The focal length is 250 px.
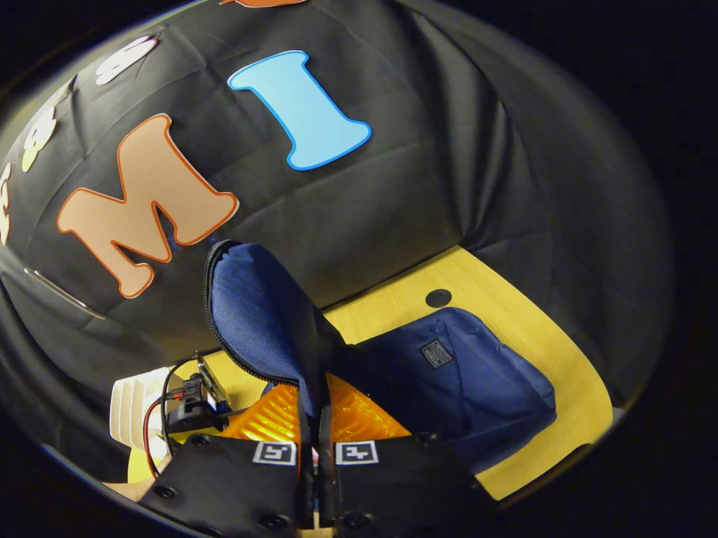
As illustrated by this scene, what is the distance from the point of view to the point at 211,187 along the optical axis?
0.33m

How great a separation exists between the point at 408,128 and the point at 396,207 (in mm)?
186

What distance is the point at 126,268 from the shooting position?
12.69 inches

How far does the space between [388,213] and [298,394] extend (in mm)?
421

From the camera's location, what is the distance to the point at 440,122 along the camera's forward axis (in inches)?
15.05

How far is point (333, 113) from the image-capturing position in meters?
0.33

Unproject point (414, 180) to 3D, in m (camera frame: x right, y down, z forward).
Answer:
(0.116, -0.198, 0.438)

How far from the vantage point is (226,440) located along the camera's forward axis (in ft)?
0.17

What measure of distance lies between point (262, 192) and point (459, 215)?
42.5cm

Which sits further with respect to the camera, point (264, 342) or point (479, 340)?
point (479, 340)

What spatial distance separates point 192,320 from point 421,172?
63.6 centimetres

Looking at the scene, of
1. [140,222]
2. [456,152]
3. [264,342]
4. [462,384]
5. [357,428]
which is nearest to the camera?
[357,428]

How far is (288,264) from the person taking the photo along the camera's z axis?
46.0 cm

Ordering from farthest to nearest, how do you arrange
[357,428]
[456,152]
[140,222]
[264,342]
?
[456,152]
[140,222]
[264,342]
[357,428]

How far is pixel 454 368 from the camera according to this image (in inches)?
10.69

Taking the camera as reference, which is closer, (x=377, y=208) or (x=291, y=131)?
(x=291, y=131)

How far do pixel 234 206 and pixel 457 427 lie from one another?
503 millimetres

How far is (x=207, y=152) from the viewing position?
11.77 inches

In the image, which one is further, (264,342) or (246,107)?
(246,107)

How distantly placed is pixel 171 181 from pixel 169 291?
27.0 centimetres

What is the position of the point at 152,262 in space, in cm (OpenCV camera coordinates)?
(-40.9, -1.9, 34.8)

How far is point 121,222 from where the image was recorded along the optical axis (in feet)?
0.90

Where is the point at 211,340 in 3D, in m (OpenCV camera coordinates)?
(-0.386, 0.218, 0.520)
